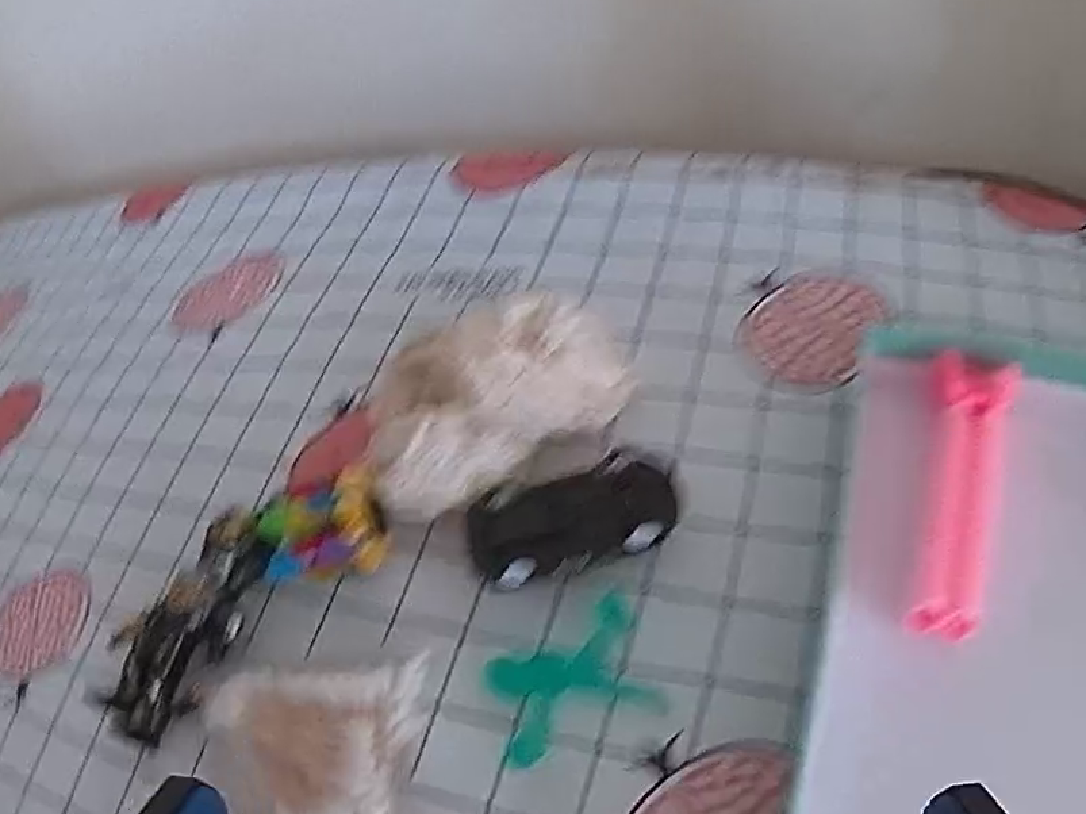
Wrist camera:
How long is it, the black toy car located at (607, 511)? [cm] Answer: 7.3 centimetres.
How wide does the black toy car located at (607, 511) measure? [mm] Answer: 33 millimetres.
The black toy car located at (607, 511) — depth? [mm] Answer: 284 millimetres.
